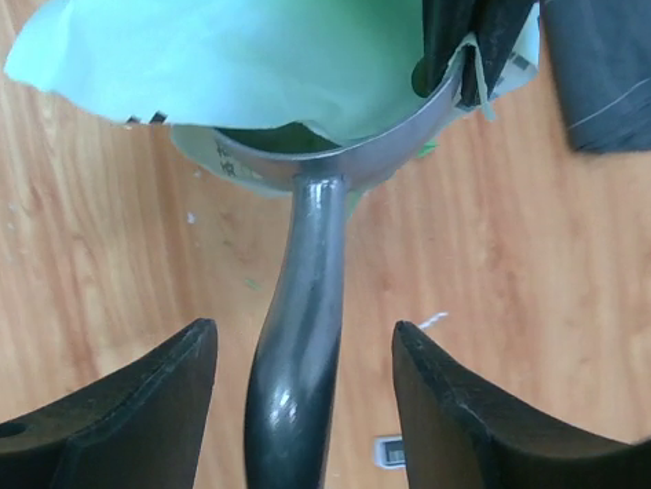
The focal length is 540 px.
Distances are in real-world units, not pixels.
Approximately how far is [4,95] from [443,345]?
0.32 m

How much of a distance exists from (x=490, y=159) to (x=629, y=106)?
5.35 inches

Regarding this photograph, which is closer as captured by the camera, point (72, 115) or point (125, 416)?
point (125, 416)

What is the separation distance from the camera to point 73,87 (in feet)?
0.48

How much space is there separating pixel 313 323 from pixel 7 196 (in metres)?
0.23

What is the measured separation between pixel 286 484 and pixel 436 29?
107mm

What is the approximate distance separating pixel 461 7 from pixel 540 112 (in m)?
0.35

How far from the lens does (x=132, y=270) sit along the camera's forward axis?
30.3cm

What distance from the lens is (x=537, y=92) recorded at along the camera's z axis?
43.2 centimetres

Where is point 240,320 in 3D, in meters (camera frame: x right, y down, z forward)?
(-0.053, 0.047, 0.329)

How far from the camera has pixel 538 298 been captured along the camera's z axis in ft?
1.42

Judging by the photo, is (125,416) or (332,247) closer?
(125,416)

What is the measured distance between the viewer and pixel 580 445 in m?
0.07

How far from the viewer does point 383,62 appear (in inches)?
6.07

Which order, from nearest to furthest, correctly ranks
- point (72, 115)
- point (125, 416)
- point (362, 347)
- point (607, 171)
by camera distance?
point (125, 416) < point (72, 115) < point (362, 347) < point (607, 171)

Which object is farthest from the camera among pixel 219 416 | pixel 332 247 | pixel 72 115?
pixel 219 416

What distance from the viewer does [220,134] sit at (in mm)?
143

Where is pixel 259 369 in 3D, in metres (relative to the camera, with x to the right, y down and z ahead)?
(-0.014, 0.028, 0.117)

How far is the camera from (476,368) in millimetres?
406

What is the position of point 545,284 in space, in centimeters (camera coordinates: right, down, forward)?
(18.0, 3.3, 43.6)

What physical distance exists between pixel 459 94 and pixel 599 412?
0.42 metres

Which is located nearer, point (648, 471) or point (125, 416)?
point (648, 471)

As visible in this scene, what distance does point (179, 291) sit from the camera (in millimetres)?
314
